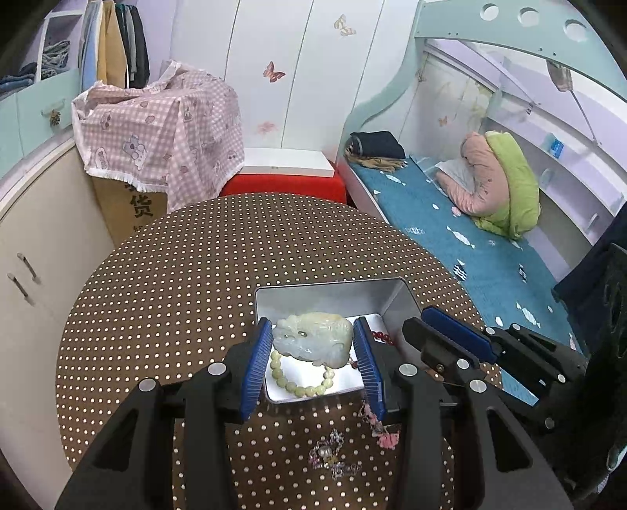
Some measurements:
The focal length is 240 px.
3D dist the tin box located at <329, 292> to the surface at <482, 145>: 1498mm
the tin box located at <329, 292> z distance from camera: 221mm
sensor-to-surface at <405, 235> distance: 407mm
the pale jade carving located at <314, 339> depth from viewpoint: 123mm
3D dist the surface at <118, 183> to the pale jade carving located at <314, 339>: 975mm
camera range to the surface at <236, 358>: 86mm
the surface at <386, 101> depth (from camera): 1268mm
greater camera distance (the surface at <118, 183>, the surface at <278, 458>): the surface at <118, 183>
